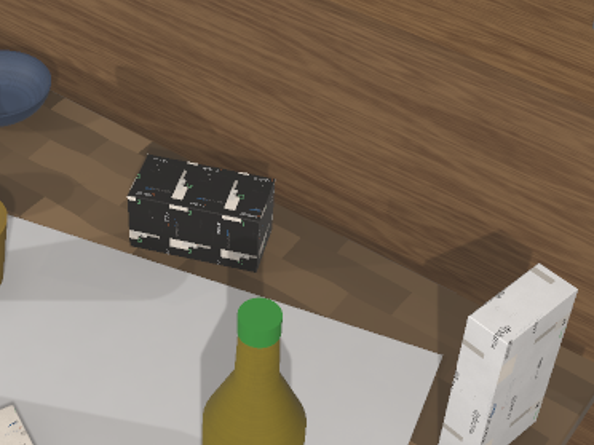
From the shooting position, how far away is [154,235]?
1.254 meters

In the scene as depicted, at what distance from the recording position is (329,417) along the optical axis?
112.9cm

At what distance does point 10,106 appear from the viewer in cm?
142.4

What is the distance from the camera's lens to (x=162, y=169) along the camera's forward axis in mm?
1254

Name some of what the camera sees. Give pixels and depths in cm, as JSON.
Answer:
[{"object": "box", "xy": [505, 367], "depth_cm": 99.8}]

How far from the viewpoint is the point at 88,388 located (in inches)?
44.68

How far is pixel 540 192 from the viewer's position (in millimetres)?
1280

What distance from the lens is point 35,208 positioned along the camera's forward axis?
1308 millimetres
